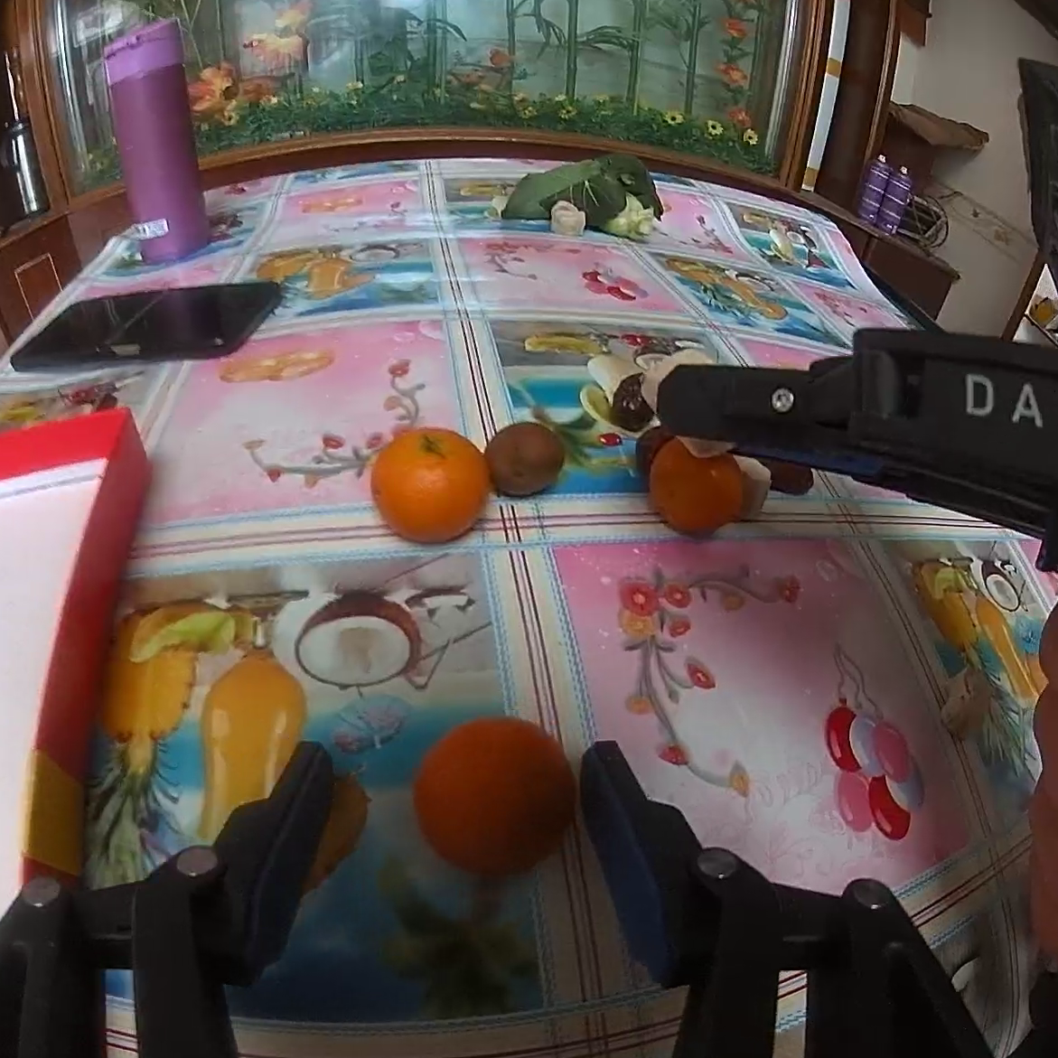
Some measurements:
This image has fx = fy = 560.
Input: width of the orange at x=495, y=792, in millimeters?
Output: Maybe 33 millimeters.
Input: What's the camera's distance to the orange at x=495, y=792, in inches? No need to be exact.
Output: Looks like 4 inches.
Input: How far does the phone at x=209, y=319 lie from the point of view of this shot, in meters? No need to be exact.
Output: 0.25 meters or so.
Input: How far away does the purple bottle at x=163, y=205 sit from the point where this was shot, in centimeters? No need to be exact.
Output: The camera is 30 centimeters from the purple bottle at x=163, y=205.
